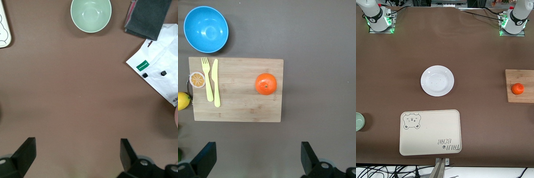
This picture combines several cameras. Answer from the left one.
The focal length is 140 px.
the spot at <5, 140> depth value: 59.0 cm.
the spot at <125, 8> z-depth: 46.6 cm.
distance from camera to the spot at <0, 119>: 56.6 cm.
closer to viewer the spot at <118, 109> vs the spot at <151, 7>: The spot at <151, 7>.
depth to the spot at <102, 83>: 53.0 cm.
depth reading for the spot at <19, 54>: 50.0 cm.
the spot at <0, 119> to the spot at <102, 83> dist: 43.1 cm.
